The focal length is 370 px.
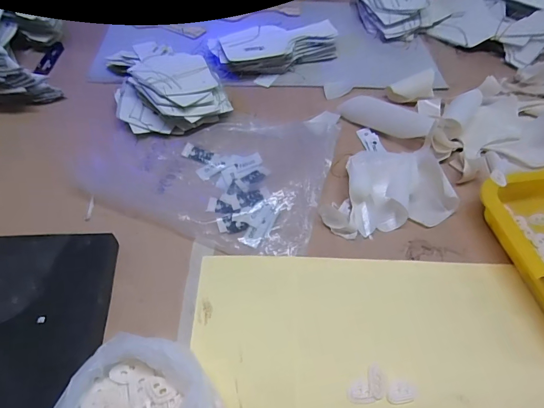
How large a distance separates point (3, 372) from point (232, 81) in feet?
1.47

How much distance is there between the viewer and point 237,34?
23.28 inches

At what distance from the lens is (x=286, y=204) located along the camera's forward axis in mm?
403

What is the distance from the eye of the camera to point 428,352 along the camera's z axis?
1.103 ft

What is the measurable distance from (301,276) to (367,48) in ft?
1.52

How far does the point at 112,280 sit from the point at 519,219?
45.0cm

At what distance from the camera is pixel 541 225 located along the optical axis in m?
0.43

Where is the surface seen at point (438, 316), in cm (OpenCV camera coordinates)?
(16.2, 11.0, 35.7)

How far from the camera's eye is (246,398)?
0.31 m

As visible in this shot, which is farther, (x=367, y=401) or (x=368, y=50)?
(x=368, y=50)

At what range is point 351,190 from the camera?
1.382 ft

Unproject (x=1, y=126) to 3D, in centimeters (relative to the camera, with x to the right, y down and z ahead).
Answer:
(-35.1, -10.1, 47.7)

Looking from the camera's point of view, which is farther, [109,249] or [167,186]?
[167,186]

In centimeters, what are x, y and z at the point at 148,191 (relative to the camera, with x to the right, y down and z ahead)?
(-14.6, -1.5, 43.2)

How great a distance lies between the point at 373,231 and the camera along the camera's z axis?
1.334 ft

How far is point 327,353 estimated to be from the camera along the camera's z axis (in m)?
0.33

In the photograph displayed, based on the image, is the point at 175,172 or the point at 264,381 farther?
the point at 175,172

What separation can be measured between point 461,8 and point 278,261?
1.984 feet

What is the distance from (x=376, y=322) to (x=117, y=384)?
231 mm

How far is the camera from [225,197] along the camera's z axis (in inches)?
16.96

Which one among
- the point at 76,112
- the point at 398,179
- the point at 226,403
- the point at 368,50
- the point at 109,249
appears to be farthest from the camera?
the point at 368,50

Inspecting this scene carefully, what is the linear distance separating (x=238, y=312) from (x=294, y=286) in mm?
61

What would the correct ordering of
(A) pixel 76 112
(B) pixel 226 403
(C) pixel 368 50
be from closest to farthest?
1. (B) pixel 226 403
2. (A) pixel 76 112
3. (C) pixel 368 50
